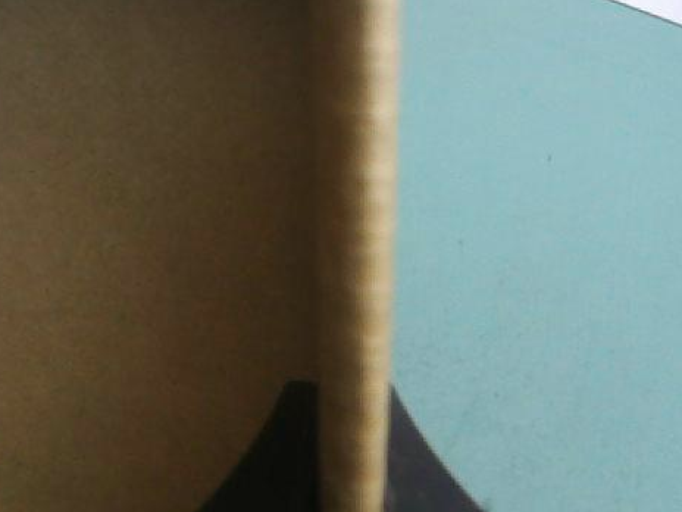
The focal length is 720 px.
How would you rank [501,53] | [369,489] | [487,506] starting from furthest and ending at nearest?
[501,53] → [487,506] → [369,489]

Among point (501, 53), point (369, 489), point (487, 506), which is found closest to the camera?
point (369, 489)

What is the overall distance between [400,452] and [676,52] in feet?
1.627

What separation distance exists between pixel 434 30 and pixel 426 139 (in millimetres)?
79

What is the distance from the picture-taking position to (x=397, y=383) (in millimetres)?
387

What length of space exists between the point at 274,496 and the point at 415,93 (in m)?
0.389

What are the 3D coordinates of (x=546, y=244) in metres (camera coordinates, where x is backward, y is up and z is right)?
(-0.434, 0.007, 0.122)

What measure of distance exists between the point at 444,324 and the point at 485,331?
2.4 centimetres

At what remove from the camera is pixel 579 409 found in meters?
0.407

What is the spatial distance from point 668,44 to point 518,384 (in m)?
0.272

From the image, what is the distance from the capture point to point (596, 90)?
1.573 ft

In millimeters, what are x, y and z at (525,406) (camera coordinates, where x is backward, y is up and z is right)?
(-400, -82, 100)

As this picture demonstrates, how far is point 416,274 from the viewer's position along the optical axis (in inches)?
16.12

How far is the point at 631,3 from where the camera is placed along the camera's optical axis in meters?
0.508

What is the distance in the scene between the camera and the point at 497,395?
1.307 ft

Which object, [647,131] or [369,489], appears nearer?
[369,489]

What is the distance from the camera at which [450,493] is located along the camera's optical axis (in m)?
0.086

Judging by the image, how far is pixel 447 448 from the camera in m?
0.383

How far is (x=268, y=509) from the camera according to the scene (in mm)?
81

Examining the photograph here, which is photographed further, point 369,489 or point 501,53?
point 501,53

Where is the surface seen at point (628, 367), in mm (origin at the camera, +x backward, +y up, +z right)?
(-422, -63, 164)

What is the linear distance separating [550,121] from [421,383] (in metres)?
0.192

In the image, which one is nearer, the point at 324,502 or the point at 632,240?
the point at 324,502
